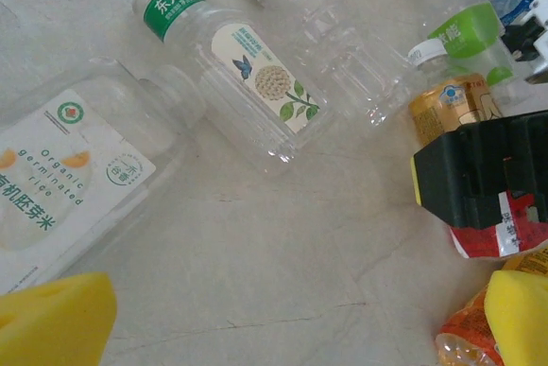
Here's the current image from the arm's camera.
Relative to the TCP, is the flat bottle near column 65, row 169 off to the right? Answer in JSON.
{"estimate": false}
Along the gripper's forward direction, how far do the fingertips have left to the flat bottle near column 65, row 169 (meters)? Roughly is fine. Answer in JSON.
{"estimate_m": 0.09}
